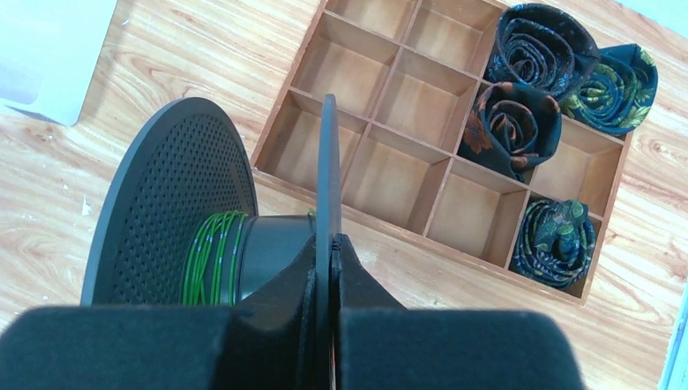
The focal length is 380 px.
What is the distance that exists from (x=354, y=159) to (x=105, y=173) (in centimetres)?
24.2

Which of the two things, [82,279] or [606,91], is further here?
[606,91]

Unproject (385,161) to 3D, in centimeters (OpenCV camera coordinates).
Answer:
(4.3, -3.5, 39.8)

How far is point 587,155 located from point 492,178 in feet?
0.467

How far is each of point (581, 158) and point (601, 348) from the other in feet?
0.687

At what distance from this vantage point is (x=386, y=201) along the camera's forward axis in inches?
15.50

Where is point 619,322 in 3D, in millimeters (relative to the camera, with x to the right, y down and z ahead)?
(305, 141, 413)

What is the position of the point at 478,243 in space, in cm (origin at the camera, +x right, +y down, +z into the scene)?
(14.3, 5.2, 40.0)

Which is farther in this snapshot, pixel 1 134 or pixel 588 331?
pixel 588 331

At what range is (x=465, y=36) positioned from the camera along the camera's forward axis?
425 mm

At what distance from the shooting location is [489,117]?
352mm

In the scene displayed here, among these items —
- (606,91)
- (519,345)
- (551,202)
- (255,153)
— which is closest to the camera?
(519,345)

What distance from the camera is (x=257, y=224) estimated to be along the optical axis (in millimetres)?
176

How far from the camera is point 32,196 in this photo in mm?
356

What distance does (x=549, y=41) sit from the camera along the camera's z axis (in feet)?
1.250

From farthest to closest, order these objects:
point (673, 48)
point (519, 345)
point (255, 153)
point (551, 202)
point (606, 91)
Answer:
point (673, 48)
point (606, 91)
point (551, 202)
point (255, 153)
point (519, 345)

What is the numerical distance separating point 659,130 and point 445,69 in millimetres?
290

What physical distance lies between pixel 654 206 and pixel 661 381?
0.648 feet

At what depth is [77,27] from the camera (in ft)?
1.237

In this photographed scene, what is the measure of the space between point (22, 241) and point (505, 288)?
47.7 cm

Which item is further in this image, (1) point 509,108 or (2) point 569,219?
(1) point 509,108

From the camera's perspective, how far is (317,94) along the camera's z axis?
1.297ft

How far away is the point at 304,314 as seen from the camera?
0.073 m
